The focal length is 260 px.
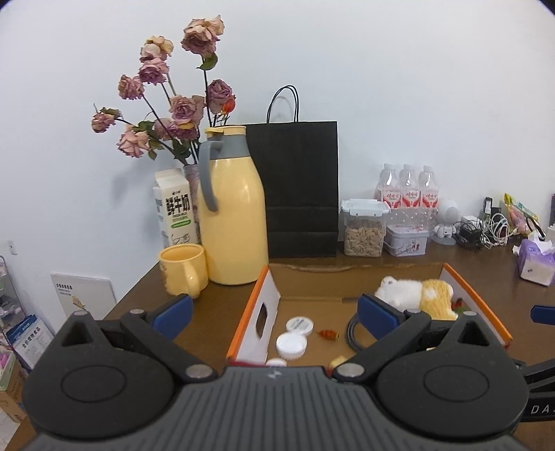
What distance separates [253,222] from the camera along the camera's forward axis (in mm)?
509

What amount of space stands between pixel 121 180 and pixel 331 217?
671mm

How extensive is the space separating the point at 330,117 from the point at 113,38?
0.81 m

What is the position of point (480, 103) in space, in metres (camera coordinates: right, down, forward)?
(0.682, -0.427, 0.577)

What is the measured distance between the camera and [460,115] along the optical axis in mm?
603

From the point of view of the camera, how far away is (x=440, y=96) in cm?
59.4

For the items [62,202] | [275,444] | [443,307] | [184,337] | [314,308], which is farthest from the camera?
[62,202]

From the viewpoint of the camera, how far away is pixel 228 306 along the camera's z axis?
45.0cm

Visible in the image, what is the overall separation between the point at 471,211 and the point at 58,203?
1.56 metres

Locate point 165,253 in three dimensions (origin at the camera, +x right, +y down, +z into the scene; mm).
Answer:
(-231, 45, 508)

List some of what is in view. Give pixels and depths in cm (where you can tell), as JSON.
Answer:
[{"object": "pale wall", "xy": [399, 69], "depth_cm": 58.3}, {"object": "glossy yellow plastic thermos jug", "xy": [235, 222], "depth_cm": 48.9}, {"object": "dried pink roses", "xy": [166, 104]}]

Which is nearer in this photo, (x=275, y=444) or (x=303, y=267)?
(x=275, y=444)

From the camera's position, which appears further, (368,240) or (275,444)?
(368,240)

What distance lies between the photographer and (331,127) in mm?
548

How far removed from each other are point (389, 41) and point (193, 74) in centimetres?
58.7

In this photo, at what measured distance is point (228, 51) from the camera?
1.973 feet

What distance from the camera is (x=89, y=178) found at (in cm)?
73.9

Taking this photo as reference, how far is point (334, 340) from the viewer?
0.35 metres
